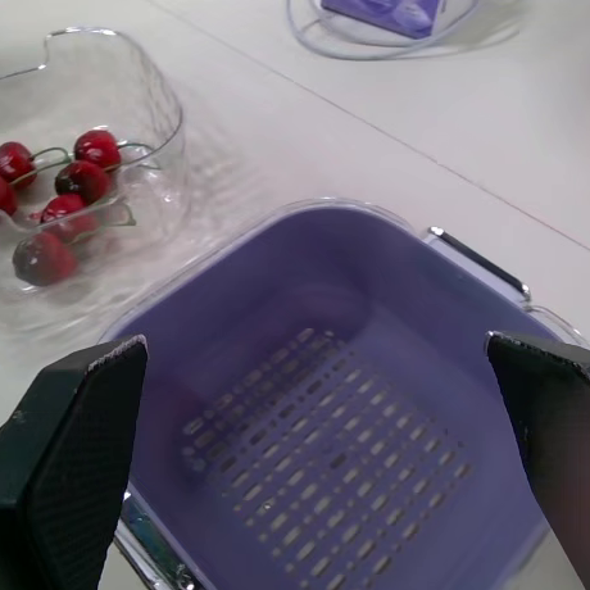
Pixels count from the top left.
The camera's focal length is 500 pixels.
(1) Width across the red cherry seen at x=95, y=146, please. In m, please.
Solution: It measures about 0.03 m.
